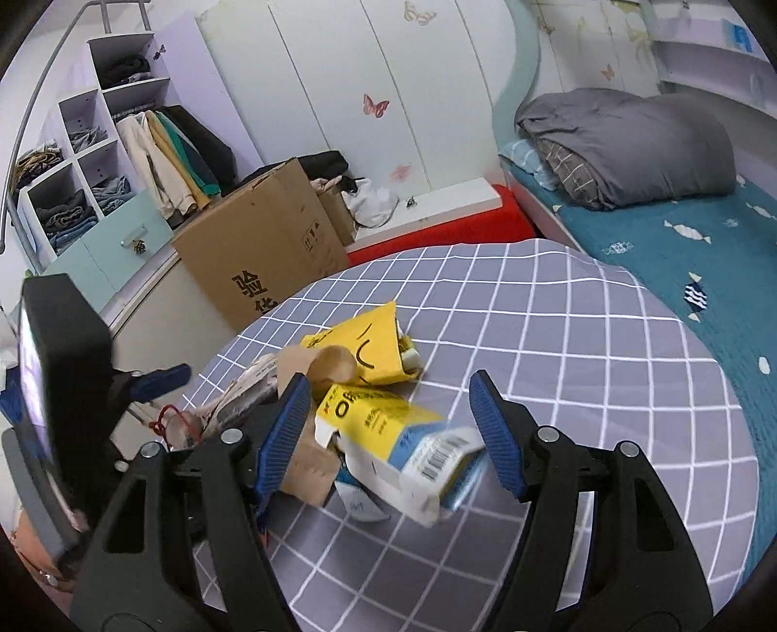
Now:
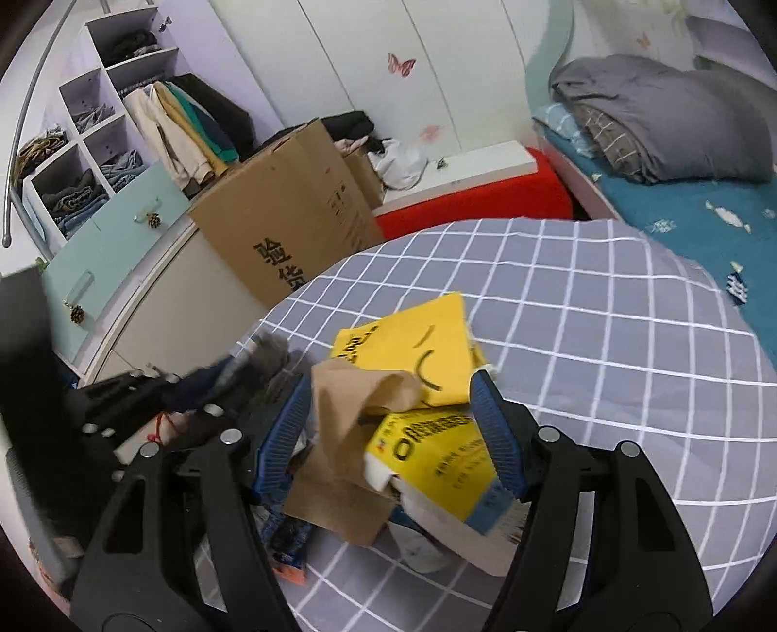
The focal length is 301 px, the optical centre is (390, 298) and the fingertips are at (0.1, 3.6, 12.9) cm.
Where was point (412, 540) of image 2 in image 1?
[354, 495]
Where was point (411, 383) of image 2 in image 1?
[348, 357]
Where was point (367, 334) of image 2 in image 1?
[324, 336]
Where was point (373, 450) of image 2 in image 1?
[320, 413]
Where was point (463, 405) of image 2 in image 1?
[396, 385]
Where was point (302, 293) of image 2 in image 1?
[274, 312]
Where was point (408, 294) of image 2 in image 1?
[361, 309]
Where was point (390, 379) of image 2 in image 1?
[330, 352]
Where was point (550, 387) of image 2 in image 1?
[471, 372]
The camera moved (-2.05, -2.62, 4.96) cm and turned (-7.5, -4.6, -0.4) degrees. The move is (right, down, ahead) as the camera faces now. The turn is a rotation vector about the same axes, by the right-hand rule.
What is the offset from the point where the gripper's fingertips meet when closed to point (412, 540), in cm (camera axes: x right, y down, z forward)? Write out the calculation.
In image 1: (354, 495)
Lens distortion: too large to triangulate
Depth: about 11.8 cm
Right of the camera: about 1.2 cm
Down from the camera: about 12.6 cm
Offset = (right, down, depth) - fingertips = (1.2, 12.6, 11.8) - (0.1, 3.6, 12.9) = (1.1, 9.0, -1.1) cm
Between the fingers? no
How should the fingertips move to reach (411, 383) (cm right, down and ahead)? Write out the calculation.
In image 1: (348, 357)
Lens distortion: small
Without the rotation = (348, 357) rotated by (7.5, 4.6, 0.4) degrees = (373, 316)
Disparity in y = 316 - 383 = -67 px
Pixels from centre = 316 - 298 = 18 px
Depth = (focal length * move down - pixels from centre * move ahead) / disparity = (301 * (-2.62) - 18 * 4.96) / (-67) = (-788.62 - 89.28) / (-67) = -877.9 / (-67) = 13.1 cm
Right of the camera = (x - centre x) * depth / focal length = (411 - 390) * 13.1 / 301 = 0.9 cm
Down from the camera = (y - centre y) * depth / focal length = (383 - 298) * 13.1 / 301 = 3.7 cm
Offset = (right, down, depth) - fingertips = (0.9, 3.7, 13.1) - (0.1, 3.6, 12.9) = (0.8, 0.1, 0.2) cm
Between the fingers? yes
